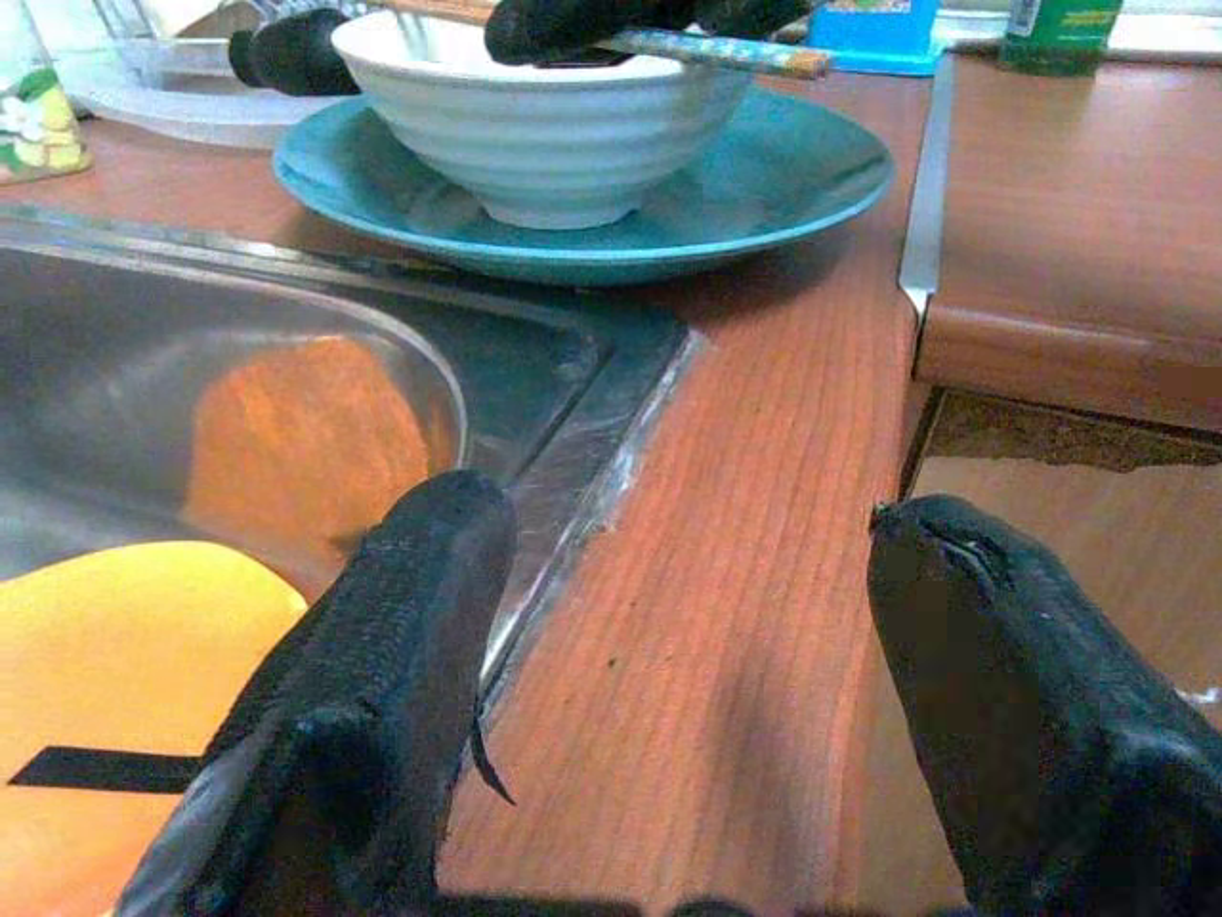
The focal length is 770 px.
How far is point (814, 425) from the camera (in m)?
0.221
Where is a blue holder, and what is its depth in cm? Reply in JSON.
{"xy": [884, 37], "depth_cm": 60.4}
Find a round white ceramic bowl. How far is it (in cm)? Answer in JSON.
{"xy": [558, 148], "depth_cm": 24.8}
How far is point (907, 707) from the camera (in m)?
0.090
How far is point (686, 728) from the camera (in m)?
0.145
